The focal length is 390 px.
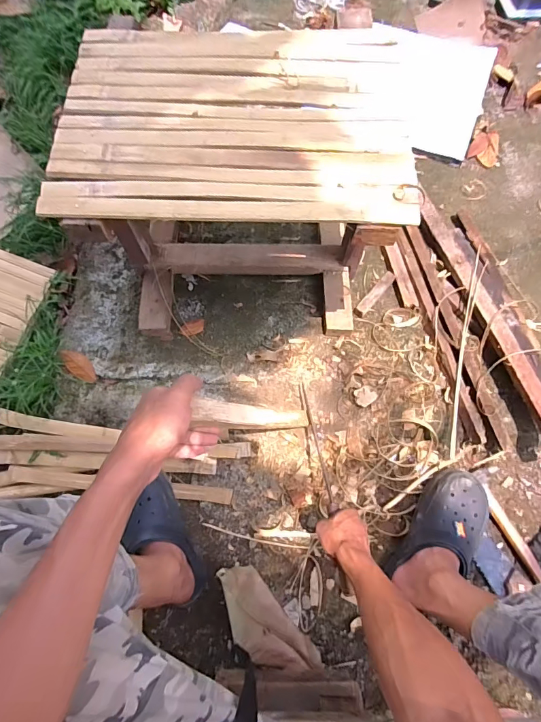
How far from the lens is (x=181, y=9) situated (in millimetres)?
1259

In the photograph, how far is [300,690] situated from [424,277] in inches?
31.88

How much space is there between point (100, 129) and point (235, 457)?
0.592 m

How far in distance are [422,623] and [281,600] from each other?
39.7 centimetres

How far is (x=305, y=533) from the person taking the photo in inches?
30.44

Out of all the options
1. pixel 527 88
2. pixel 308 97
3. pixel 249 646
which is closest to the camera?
pixel 308 97

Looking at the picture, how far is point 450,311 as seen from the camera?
84.6 cm

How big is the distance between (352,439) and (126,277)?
62.3 cm

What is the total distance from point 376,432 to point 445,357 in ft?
0.696

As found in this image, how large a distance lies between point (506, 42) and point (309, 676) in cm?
164.3

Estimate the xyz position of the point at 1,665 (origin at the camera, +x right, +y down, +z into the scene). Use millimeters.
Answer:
(-182, 206, 267)

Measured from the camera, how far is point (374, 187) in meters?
0.530

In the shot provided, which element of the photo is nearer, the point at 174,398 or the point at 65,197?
the point at 174,398

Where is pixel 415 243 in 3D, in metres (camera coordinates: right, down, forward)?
(0.324, -0.264, 0.883)

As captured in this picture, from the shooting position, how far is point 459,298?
0.849 meters

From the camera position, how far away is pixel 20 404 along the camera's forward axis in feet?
2.584

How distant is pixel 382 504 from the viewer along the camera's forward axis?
0.784 meters

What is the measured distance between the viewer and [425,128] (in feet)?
3.346

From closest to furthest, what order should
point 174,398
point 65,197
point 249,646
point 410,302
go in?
point 174,398 < point 65,197 < point 249,646 < point 410,302

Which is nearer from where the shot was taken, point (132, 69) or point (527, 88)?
point (132, 69)

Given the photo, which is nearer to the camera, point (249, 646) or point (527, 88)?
point (249, 646)

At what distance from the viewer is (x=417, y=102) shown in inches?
40.55

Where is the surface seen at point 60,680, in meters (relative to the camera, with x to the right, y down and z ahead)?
(-0.152, 0.231, 0.286)
